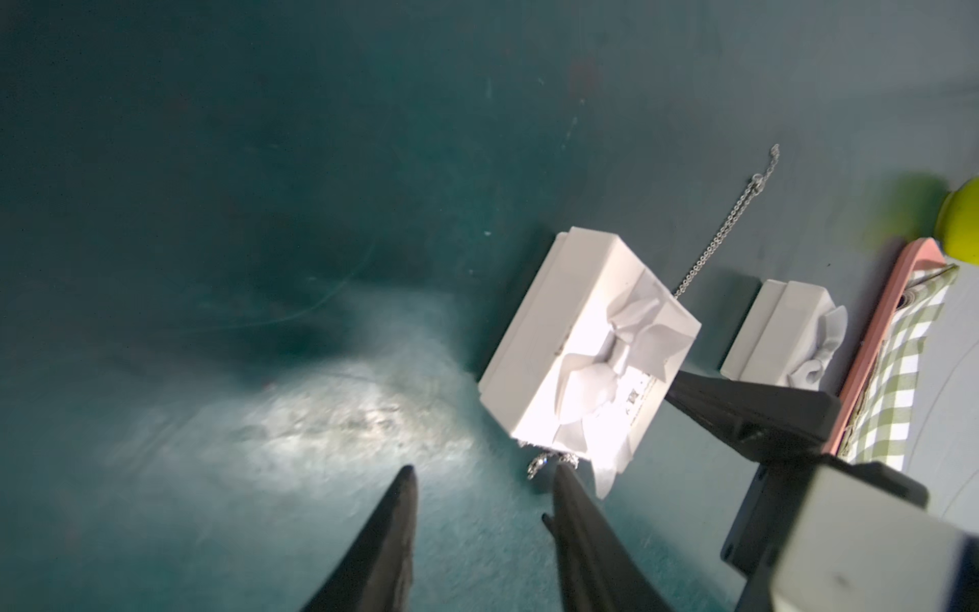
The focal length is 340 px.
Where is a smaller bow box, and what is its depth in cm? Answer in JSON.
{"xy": [599, 336], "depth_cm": 12.1}
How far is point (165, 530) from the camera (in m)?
0.103
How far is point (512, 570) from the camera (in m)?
0.186
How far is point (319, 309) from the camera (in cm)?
10.8
